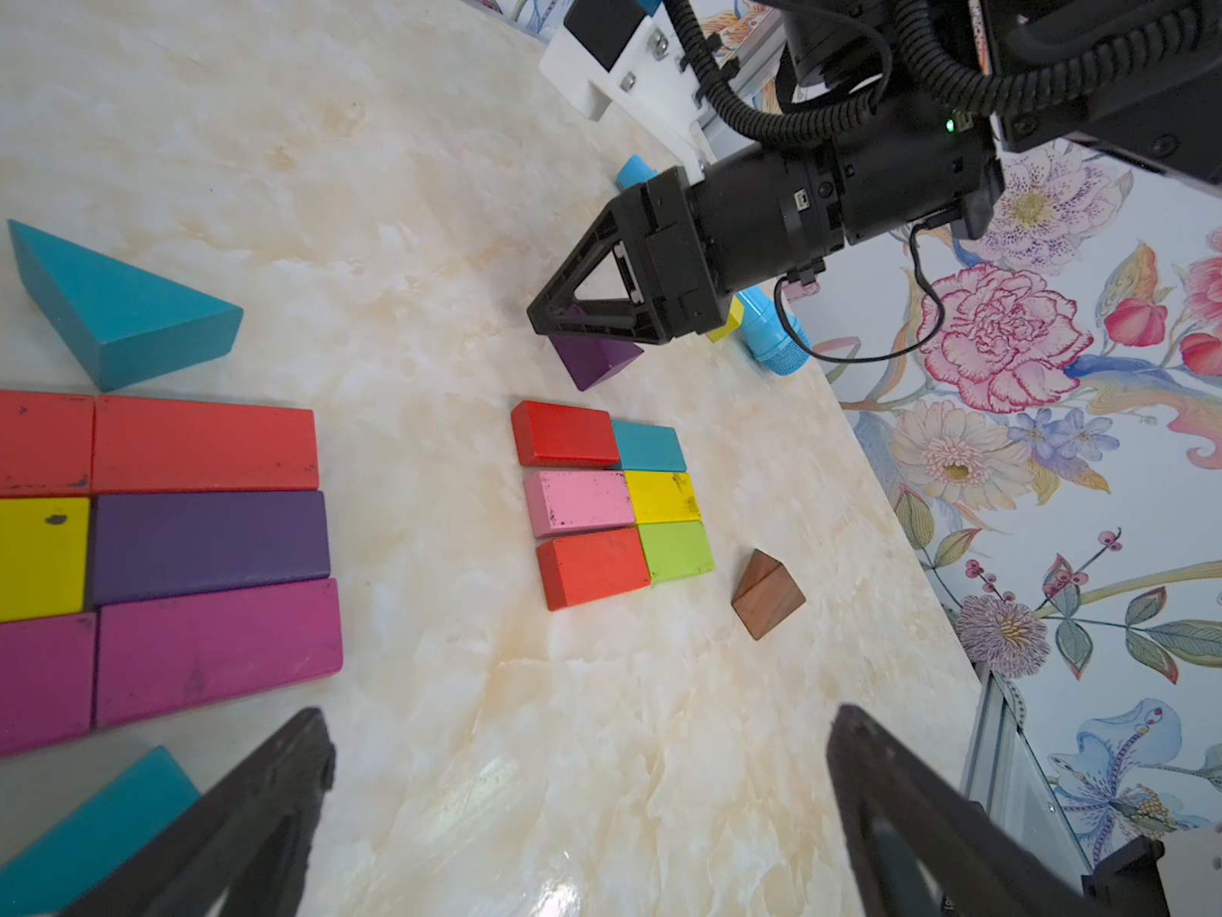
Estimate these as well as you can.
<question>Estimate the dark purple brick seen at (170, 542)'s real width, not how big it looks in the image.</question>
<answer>I'd put it at 3 centimeters.</answer>
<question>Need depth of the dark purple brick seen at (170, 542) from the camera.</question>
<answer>Its depth is about 15 centimeters.</answer>
